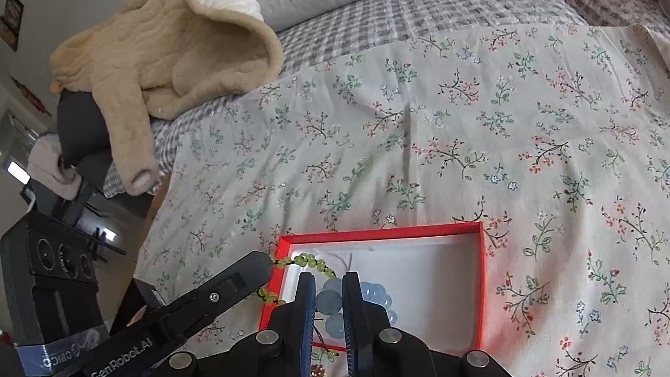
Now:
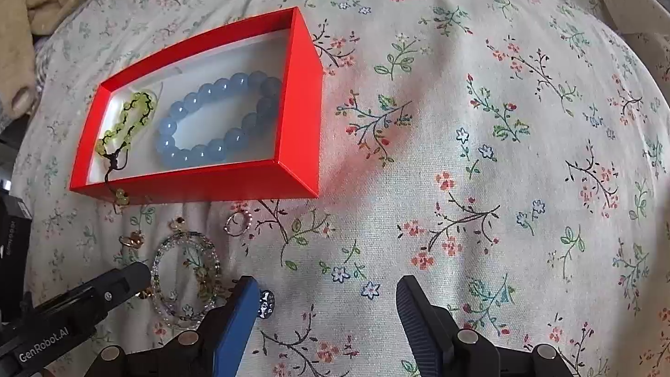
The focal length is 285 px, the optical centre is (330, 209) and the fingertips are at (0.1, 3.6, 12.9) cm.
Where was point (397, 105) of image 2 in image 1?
[539, 285]
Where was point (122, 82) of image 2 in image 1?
[304, 240]
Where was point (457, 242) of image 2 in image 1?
out of view
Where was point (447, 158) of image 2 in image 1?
[569, 326]
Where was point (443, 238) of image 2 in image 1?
out of view
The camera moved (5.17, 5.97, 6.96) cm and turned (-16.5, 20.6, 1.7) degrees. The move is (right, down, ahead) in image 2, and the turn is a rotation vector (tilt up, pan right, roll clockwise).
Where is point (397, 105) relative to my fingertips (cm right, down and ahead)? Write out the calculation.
In image 1: (539, 285)
Lens distortion: too large to triangulate
Estimated depth ≈ 16.3 cm
Right of the camera ≈ 4.1 cm
Down from the camera ≈ -6.4 cm
Offset = (right, down, depth) - fingertips = (4.1, -6.4, 16.3) - (0.1, 3.6, 12.9) = (4.0, -10.0, 3.4) cm
Between the fingers? no
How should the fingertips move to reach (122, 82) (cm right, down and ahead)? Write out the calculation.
In image 1: (304, 240)
Lens distortion: too large to triangulate
Estimated depth ≈ 16.5 cm
Right of the camera ≈ -16.5 cm
Down from the camera ≈ -10.1 cm
Offset = (right, down, depth) - fingertips = (-16.5, -10.1, 16.5) - (0.1, 3.6, 12.9) = (-16.6, -13.7, 3.6) cm
Between the fingers? no
